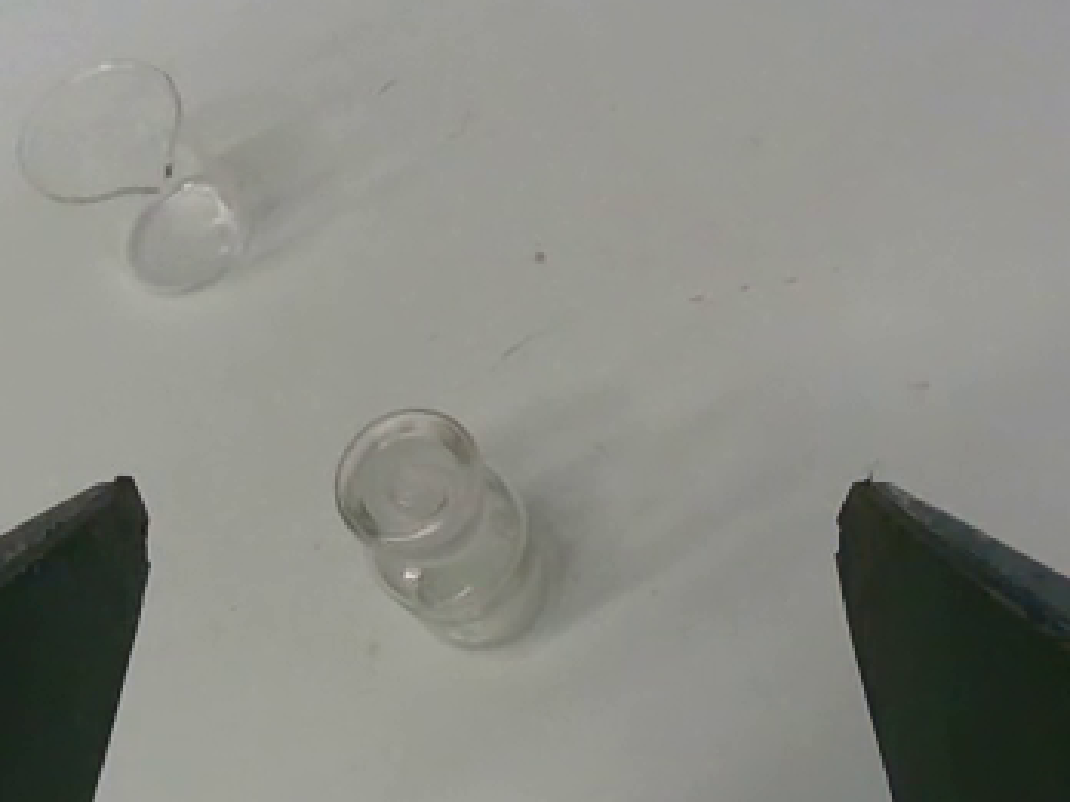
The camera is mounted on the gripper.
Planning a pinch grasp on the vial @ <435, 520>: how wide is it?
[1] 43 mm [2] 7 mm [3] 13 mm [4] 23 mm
1

